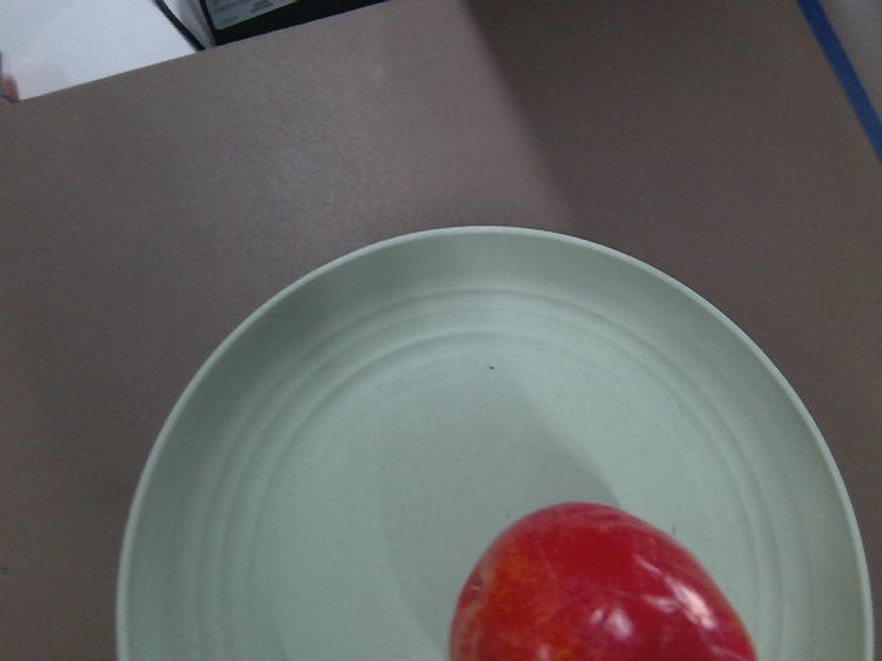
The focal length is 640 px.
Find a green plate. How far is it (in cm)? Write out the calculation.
Location: (451, 382)
Opposite edges: (156, 444), (824, 444)
Apparent size = 824 - 156 = 668 px
Physical size ≈ 23.2 cm
Distance from the camera = focal length * physical size / apparent size = 640 * 23.2 / 668 = 22.2 cm
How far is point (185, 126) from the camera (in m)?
0.269
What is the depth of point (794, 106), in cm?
28.5
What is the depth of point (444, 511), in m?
0.226
